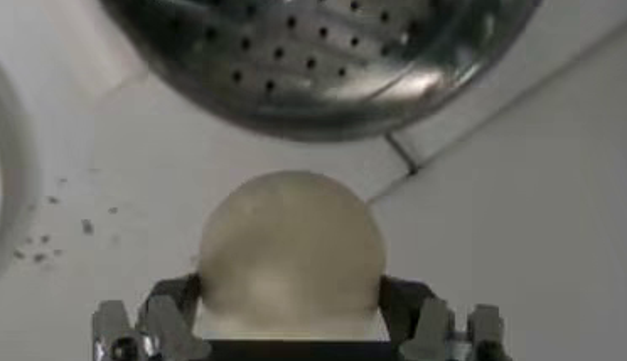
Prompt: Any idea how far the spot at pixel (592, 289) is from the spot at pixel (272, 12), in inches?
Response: About 23.7 in.

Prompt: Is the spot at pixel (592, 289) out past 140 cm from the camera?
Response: Nope.

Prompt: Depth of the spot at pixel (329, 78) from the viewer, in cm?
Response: About 38.4 cm.

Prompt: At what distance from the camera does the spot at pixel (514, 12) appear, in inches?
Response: About 14.0 in.

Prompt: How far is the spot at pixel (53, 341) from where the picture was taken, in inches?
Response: About 22.1 in.

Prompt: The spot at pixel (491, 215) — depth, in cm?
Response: About 66.9 cm.

